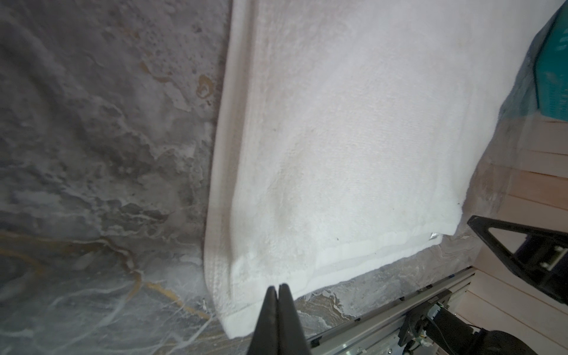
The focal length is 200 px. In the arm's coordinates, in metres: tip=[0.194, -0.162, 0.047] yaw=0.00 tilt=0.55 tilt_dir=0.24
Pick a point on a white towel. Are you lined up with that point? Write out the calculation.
White towel: pixel (365, 89)
Going straight down, the gripper lands at: (249, 257)
Offset right in the picture ≈ 0.072 m
Offset up in the picture ≈ 0.088 m
Picture right, in the arm's axes = (cos(yaw), sin(yaw)) = (cos(0.00), sin(0.00)) = (1.000, 0.000)
Picture up, in the arm's axes = (-sin(yaw), cos(yaw)) = (0.000, 1.000)
Move = offset right × picture right + offset up × picture up = 0.072 × (1.000, 0.000) + 0.088 × (0.000, 1.000) = (0.072, 0.088) m
New position = tip + move = (0.194, -0.162) + (0.072, 0.088) = (0.266, -0.074) m
Distance to move = √(0.072² + 0.088²) = 0.114 m
Lined up (within 0.02 m)? 0.114 ≥ 0.02, so no
